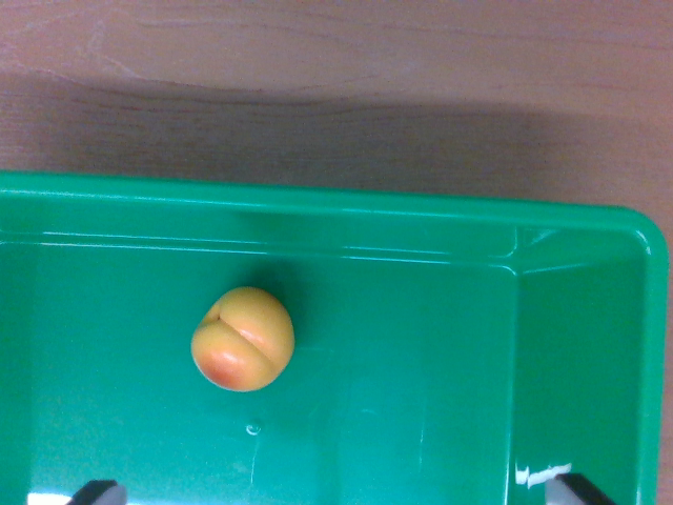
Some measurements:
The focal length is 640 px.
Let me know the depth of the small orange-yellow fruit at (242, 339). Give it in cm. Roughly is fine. About 37 centimeters.
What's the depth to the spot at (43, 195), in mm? About 291 millimeters.
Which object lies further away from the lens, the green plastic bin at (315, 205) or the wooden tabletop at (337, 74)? The wooden tabletop.
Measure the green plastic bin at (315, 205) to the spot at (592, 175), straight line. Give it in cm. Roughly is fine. About 23 centimeters.
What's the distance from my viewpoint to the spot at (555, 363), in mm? About 386 millimeters.
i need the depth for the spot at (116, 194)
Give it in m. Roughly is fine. About 0.29 meters.
